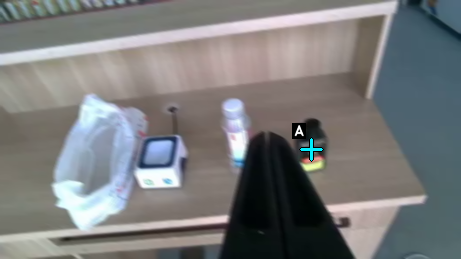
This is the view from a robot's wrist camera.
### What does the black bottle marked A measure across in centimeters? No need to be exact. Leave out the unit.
7

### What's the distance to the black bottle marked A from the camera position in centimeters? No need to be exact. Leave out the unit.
60

